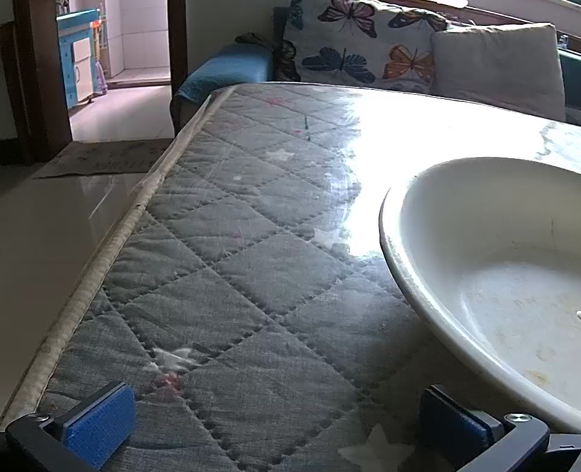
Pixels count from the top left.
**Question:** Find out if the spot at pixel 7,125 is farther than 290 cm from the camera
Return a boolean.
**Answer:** False

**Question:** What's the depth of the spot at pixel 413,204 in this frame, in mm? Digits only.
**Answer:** 216

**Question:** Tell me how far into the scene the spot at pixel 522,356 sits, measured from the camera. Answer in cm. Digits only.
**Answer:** 17.5

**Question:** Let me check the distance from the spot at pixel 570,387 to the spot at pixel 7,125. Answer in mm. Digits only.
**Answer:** 2463

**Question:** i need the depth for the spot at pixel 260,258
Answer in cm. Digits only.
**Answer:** 23.6

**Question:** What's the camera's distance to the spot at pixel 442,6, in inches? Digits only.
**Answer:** 70.3

